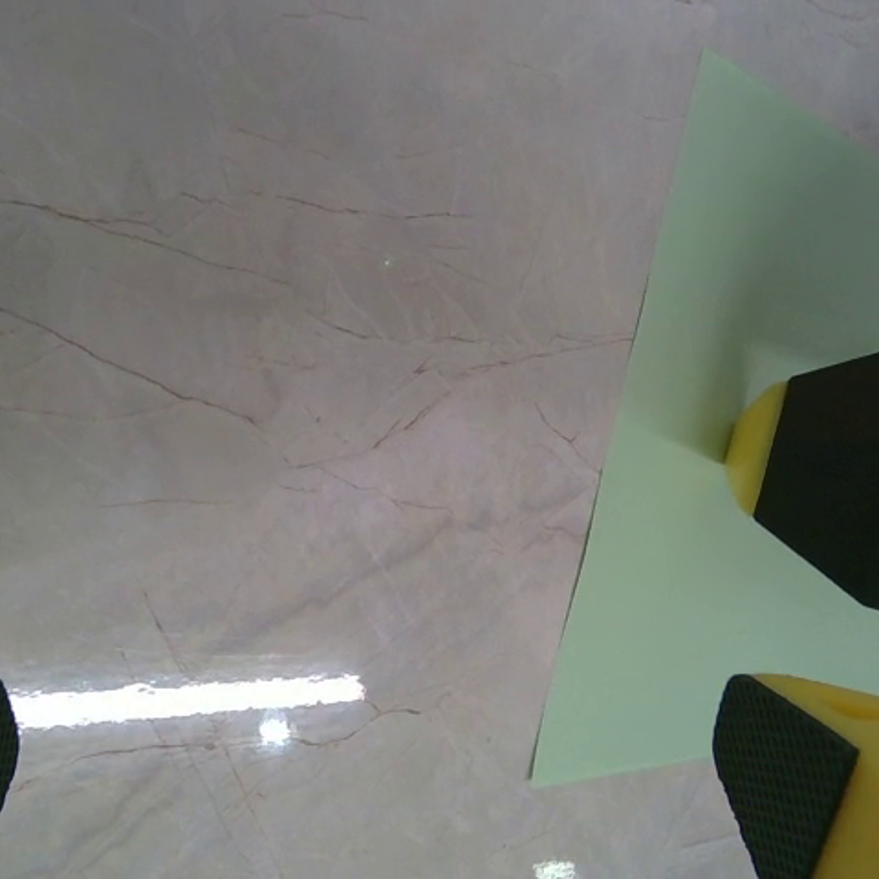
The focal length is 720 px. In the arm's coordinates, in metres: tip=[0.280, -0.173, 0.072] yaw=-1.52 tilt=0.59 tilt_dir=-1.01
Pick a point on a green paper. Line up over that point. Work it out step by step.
Green paper: pixel (803, 257)
Going straight down, the gripper lands at: (214, 580)
Offset right in the picture ≈ 0.182 m
Offset up in the picture ≈ 0.067 m
Picture right, in the arm's axes = (cos(yaw), sin(yaw)) = (cos(-1.52), sin(-1.52)) = (0.051, -0.999)
Picture up, in the arm's axes = (-sin(yaw), cos(yaw)) = (0.999, 0.051)
Move = offset right × picture right + offset up × picture up = 0.182 × (0.051, -0.999) + 0.067 × (0.999, 0.051) = (0.076, -0.178) m
Target = tip + move = (0.280, -0.173) + (0.076, -0.178) = (0.356, -0.351) m
Length of the move = √(0.076² + (-0.178)²) = 0.194 m
Already lined up (within 0.02 m)? 0.194 ≥ 0.02, so no
